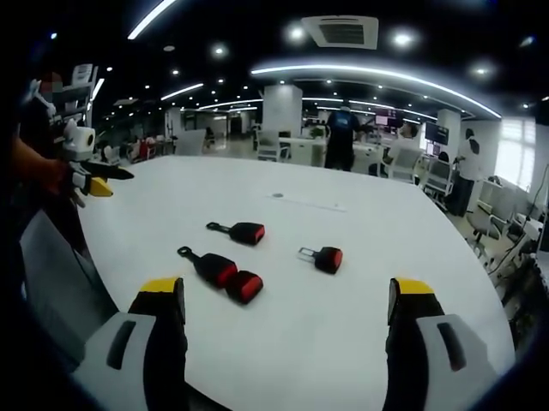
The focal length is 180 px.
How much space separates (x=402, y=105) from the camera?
4.079 m

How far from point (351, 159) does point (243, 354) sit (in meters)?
3.127

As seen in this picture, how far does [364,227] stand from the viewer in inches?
18.76

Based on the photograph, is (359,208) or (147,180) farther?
(147,180)

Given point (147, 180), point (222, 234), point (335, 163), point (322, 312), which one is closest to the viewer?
point (322, 312)

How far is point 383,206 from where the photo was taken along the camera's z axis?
2.009ft

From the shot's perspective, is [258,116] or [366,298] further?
[258,116]

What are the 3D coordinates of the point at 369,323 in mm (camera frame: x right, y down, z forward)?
(134, 185, 203)

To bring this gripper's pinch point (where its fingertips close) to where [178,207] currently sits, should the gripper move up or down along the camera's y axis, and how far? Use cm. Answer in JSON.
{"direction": "up", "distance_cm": 4.0}

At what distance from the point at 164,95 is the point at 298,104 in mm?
4758

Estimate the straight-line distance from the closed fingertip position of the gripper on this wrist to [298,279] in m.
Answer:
0.194

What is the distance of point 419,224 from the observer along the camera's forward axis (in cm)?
48.0

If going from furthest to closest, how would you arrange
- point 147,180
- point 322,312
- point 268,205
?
point 147,180 > point 268,205 > point 322,312

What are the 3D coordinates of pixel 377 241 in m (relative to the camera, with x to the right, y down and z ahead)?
(0.250, 0.102, 0.410)

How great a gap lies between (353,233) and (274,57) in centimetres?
465.8

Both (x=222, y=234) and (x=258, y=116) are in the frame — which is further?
(x=258, y=116)

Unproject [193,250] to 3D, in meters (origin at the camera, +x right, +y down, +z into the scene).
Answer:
(-0.191, 0.109, 0.357)

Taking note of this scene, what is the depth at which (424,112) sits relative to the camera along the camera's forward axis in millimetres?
3797

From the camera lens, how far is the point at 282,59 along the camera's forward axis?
135.52 inches

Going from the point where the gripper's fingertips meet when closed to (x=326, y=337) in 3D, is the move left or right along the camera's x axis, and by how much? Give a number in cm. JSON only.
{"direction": "right", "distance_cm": 5.9}

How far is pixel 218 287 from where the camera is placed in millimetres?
266

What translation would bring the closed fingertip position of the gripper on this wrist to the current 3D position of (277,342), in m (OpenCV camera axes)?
(-0.008, 0.125, 0.061)

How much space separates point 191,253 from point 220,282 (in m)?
0.125

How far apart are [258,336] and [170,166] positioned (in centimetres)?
137.8

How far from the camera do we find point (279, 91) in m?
4.792

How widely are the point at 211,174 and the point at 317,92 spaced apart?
542.7cm

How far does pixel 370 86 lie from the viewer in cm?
394.9
